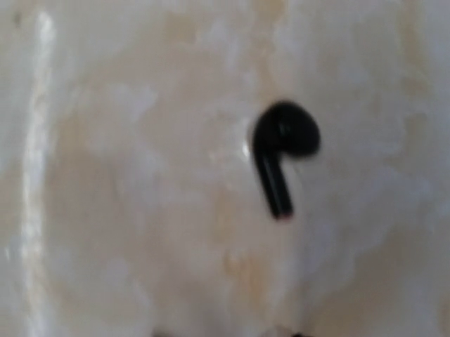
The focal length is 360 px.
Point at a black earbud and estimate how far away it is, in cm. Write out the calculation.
Position in the image: (286, 130)
Edge pixels: (265, 192), (299, 107)
Apparent size = sqrt((299 - 265)**2 + (192 - 107)**2) = 92 px
Real size ~ 2.5 cm
Depth = focal length * real size / apparent size = 360 * 2.5 / 92 = 9.8 cm
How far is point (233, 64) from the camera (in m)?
0.10
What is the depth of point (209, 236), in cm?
9.9
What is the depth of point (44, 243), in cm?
9.4
